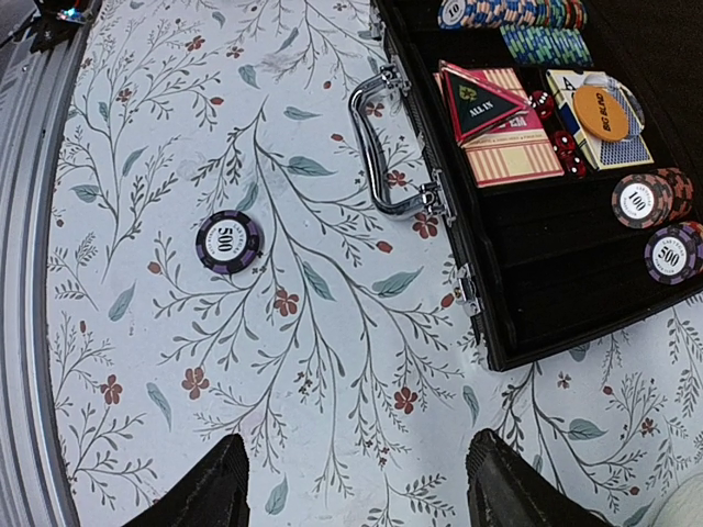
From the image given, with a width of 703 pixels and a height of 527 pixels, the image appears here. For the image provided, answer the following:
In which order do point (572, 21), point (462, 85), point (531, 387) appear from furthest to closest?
1. point (572, 21)
2. point (462, 85)
3. point (531, 387)

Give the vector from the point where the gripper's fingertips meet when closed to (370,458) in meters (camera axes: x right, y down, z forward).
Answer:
(0.008, 0.058, 0.097)

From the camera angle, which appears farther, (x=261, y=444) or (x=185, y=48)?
(x=185, y=48)

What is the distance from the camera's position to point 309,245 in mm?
223

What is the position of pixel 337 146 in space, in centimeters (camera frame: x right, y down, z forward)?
(-1.0, -7.6, 24.2)

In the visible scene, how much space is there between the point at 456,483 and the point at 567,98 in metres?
0.271

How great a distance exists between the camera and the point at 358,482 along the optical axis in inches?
7.33

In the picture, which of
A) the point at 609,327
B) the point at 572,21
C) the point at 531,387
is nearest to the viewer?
the point at 609,327

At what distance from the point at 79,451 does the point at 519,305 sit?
302 millimetres

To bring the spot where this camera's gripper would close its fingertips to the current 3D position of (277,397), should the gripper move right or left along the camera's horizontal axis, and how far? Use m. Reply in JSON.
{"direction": "left", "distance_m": 0.044}

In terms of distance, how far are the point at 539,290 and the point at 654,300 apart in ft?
0.282

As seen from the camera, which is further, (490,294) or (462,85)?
(462,85)

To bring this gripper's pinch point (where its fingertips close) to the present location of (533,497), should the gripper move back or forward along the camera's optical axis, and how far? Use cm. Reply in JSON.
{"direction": "back", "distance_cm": 3.6}

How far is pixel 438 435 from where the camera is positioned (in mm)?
194

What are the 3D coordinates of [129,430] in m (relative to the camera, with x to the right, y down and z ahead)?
(-0.141, 0.107, 0.190)

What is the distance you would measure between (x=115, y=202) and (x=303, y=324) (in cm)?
16.5

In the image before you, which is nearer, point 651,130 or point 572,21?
point 651,130

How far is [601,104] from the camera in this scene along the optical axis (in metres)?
0.211

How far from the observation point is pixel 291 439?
0.633ft

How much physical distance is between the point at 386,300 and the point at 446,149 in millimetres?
94

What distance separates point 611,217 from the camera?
220mm

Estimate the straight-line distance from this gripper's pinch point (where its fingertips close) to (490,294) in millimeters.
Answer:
117

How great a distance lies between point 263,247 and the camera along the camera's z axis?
0.731ft

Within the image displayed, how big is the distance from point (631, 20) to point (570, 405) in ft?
1.062

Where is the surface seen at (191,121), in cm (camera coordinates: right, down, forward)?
(-12.1, -10.4, 24.9)

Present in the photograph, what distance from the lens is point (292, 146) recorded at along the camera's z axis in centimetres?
24.2

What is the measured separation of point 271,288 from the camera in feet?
0.709
